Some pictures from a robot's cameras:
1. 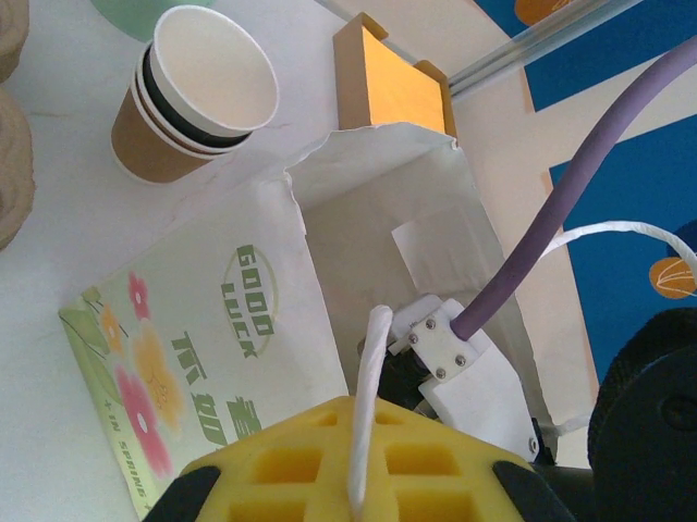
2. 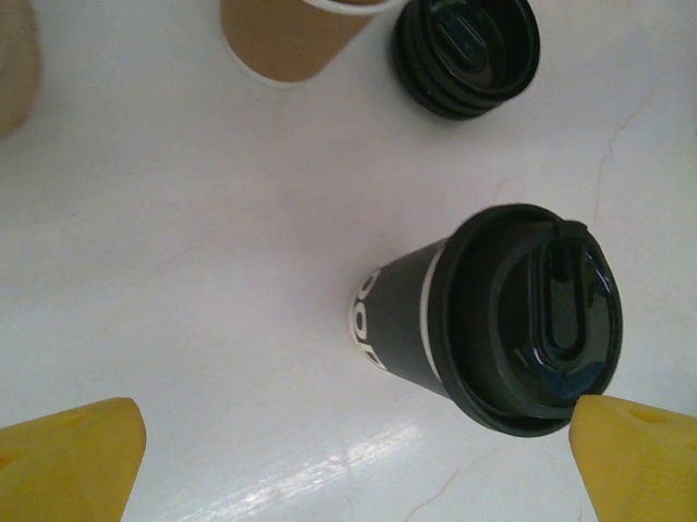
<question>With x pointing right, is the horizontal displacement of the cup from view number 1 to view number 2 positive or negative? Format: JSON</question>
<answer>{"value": "positive"}</answer>
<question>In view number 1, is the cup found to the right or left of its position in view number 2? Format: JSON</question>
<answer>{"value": "left"}</answer>
